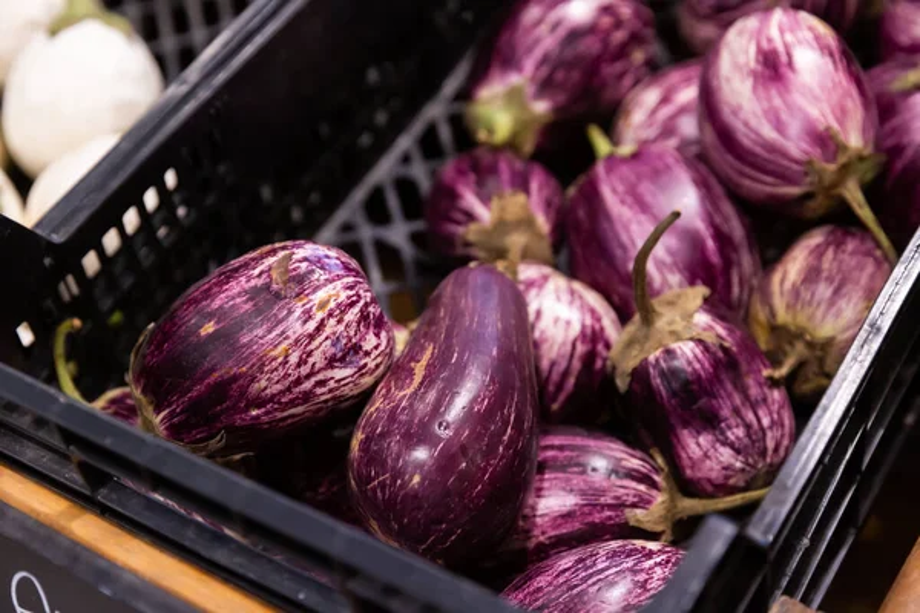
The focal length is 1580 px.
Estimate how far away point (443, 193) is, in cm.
95.1
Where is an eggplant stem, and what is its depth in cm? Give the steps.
Pixel: (681, 504)
Endpoints: (626, 512), (768, 489)
Span in pixels = √((768 - 626)² + (512 - 489)²) = 144 px
Actual span ≈ 6.9 cm
Depth = focal length · actual span / span in pixels = 1580 · 6.9 / 144 = 75.7 cm
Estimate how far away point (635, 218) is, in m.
0.847
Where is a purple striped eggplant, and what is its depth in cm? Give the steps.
Pixel: (453, 426)
Endpoints: (419, 552), (492, 267)
Span in pixels = √((492 - 419)² + (552 - 267)²) = 294 px
Actual span ≈ 13.1 cm
Depth = focal length · actual span / span in pixels = 1580 · 13.1 / 294 = 70.4 cm
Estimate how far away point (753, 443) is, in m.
0.764
